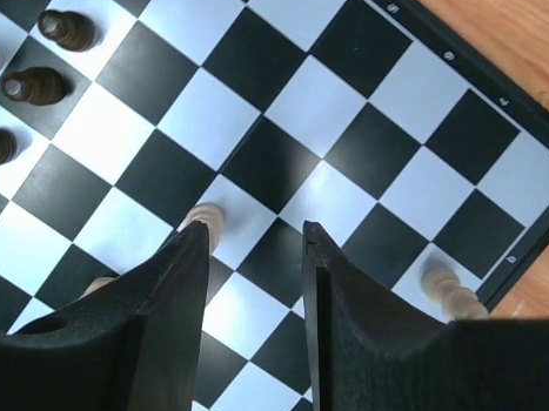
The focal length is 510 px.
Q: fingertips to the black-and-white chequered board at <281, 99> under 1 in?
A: no
